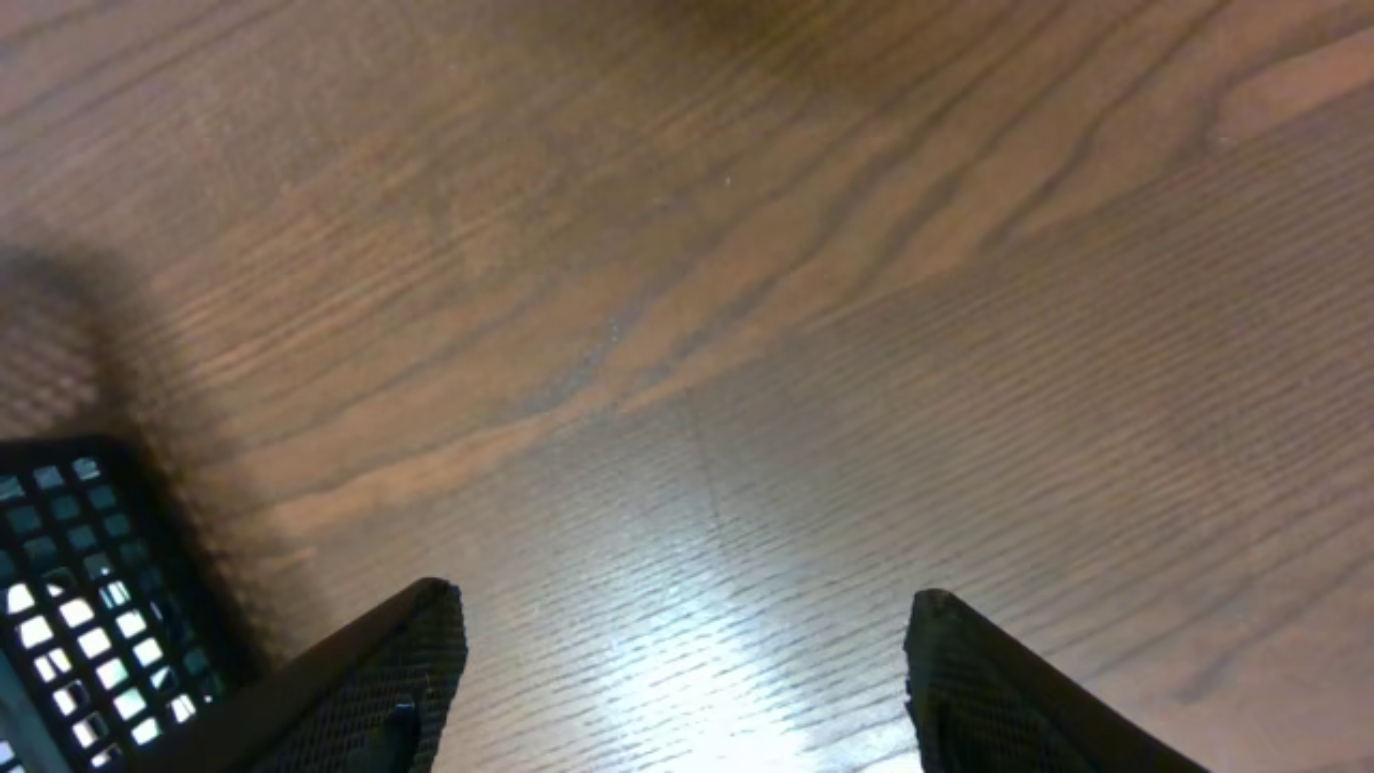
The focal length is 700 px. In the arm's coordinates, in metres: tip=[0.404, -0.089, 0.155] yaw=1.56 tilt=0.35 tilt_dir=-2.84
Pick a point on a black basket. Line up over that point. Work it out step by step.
Black basket: pixel (125, 653)
Where the gripper would land: (732, 435)
Error right in the picture ~ -0.212 m
Error up in the picture ~ -0.077 m
Picture right, in the arm's axes = (cos(yaw), sin(yaw)) = (cos(1.56), sin(1.56)) = (0.011, 1.000)
Picture up, in the arm's axes = (-sin(yaw), cos(yaw)) = (-1.000, 0.011)
Move = error right * picture right + error up * picture up = -0.212 * (0.011, 1.000) + (-0.077) * (-1.000, 0.011) = (0.075, -0.213) m
Goal = tip + move = (0.404, -0.089) + (0.075, -0.213) = (0.479, -0.302) m
Distance to move = sqrt(0.075**2 + (-0.213)**2) = 0.226 m
Lined up already (within 0.02 m)? 0.226 >= 0.02, so no
